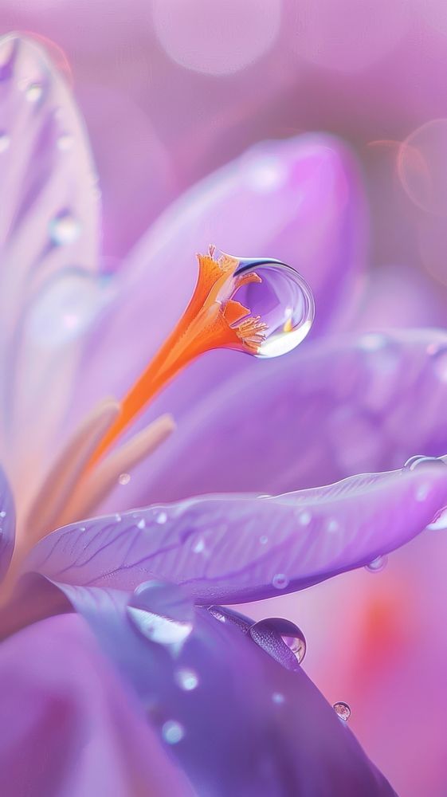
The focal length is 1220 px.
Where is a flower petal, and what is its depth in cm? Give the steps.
Position in the image: (238, 221)
Edge pixels: (73, 403), (350, 157)
Size in the image = √((350 − 73)² + (403 − 157)²) = 370 px
Physical size ≈ 1.9 cm
Depth = focal length × physical size ÷ size in the image = 1220 × 1.9 ÷ 370 = 6.3 cm
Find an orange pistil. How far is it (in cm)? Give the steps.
Position in the image: (195, 335)
Edge pixels: (90, 463), (249, 272)
Size in the image = √((249 − 90)² + (463 − 272)²) = 249 px
Physical size ≈ 1.2 cm
Depth = focal length × physical size ÷ size in the image = 1220 × 1.2 ÷ 249 = 5.9 cm
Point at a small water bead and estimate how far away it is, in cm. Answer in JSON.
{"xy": [277, 304], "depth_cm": 5.7}
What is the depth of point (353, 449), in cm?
5.8
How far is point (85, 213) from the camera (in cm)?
6.2
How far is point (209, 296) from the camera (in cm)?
5.7
